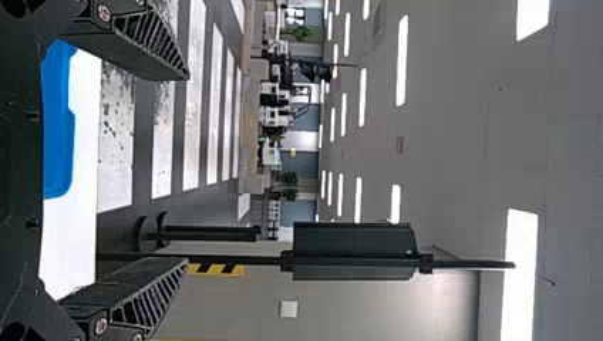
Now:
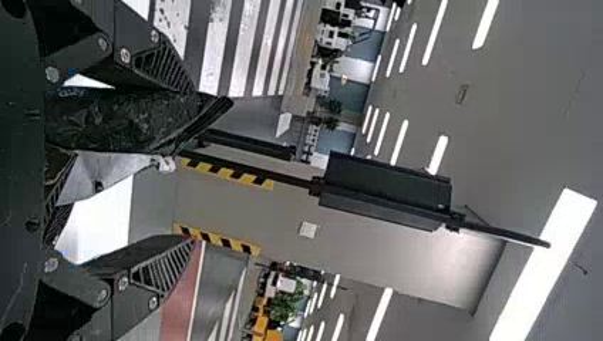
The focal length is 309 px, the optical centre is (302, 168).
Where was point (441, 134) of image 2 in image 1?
[393, 184]
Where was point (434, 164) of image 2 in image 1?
[394, 212]
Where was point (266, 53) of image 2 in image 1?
[214, 142]
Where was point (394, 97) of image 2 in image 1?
[343, 158]
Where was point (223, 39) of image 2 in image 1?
[170, 137]
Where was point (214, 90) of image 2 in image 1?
[167, 186]
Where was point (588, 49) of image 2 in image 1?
[483, 92]
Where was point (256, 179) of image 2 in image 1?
[225, 268]
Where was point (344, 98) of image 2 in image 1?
[298, 168]
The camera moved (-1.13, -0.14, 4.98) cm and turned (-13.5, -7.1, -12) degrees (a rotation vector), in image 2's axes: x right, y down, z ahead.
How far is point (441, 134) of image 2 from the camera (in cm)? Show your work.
In image 1: (393, 184)
Lens distortion: small
Without the rotation = (393, 184) rotated by (13.5, 7.1, 12) degrees = (439, 134)
Parallax in x = 439 - 441 = -2 px, too small to triangulate
Estimated depth ≈ 413.4 cm
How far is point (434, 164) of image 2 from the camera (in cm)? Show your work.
In image 1: (394, 212)
Lens distortion: small
Without the rotation = (394, 212) rotated by (13.5, 7.1, 12) degrees = (432, 162)
Parallax in x = 432 - 434 = -2 px, too small to triangulate
Estimated depth ≈ 403.2 cm
